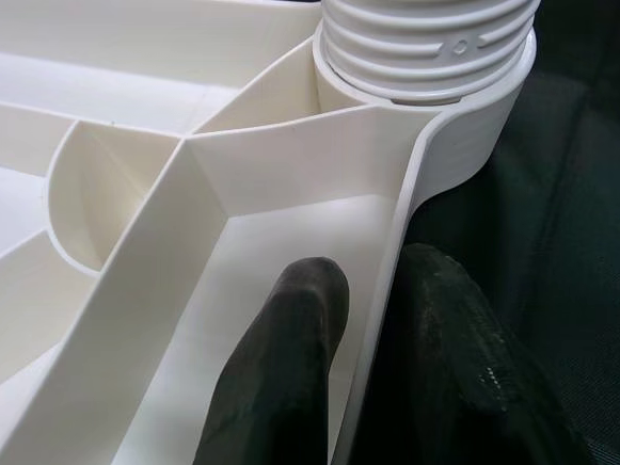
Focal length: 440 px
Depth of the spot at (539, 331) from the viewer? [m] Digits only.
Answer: 0.110
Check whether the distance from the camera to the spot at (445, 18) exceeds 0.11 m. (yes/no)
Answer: no
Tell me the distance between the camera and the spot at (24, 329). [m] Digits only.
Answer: 0.121
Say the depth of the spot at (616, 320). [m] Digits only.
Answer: 0.110
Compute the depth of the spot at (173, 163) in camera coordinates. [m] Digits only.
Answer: 0.122
